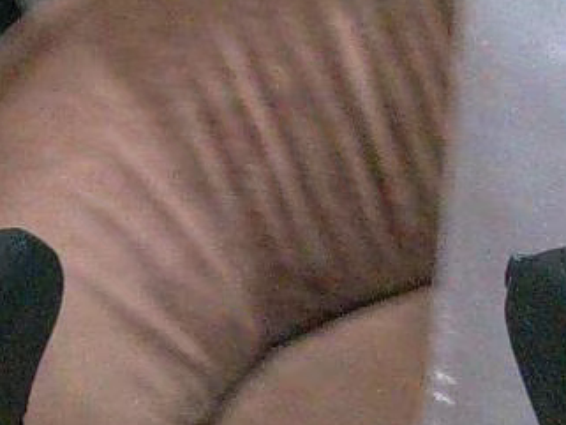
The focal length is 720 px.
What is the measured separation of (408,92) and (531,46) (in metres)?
0.259

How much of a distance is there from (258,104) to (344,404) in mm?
261

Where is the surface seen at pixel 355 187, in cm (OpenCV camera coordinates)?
(6.2, -2.1, 62.6)

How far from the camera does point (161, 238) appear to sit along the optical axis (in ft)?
1.834

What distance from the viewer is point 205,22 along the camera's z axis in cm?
58.5

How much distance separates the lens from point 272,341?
2.194 ft

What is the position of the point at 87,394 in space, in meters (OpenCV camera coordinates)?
(-0.134, 0.125, 0.487)

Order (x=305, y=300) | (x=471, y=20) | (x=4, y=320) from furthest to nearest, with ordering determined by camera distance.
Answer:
(x=305, y=300) → (x=471, y=20) → (x=4, y=320)

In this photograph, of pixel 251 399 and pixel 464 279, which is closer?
pixel 464 279

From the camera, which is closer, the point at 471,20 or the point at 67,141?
the point at 471,20

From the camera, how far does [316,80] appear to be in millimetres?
603

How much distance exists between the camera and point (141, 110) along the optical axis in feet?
1.842

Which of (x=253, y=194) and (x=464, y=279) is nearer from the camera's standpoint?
(x=464, y=279)

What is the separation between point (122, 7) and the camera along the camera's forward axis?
0.579 metres

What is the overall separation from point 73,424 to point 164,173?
0.660 feet

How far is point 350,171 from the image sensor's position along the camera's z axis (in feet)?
2.039

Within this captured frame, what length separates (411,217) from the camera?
2.122 feet

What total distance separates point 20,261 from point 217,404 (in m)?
0.566

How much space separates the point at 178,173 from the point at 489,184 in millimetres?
266

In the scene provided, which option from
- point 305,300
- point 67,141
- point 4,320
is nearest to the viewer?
point 4,320

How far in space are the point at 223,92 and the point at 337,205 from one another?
13.8 centimetres

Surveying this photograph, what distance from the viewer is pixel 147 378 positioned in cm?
53.9

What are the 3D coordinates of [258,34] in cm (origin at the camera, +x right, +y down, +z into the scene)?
(-2.0, -14.6, 59.3)
